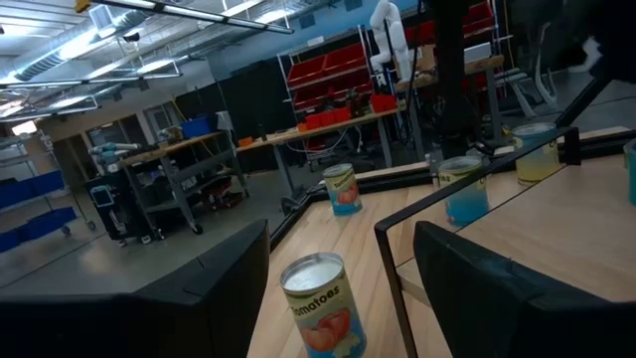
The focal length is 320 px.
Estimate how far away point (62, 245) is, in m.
4.461
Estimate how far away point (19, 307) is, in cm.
3.4
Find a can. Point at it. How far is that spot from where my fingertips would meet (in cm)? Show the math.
Where the fingertips would meet: at (350, 238), depth: about 11.0 cm
Can: at (320, 304), depth: about 30.2 cm
Ahead = object depth - fingertip depth = 30.2 - 11.0 = 19.2 cm
Right of the fingertips: about -1.0 cm
Down from the fingertips: about 9.6 cm
Straight-line distance = sqrt(ahead^2 + right^2 + down^2) = sqrt(19.2^2 + (-1.0)^2 + 9.6^2) = 21.5 cm
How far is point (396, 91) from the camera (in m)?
2.675
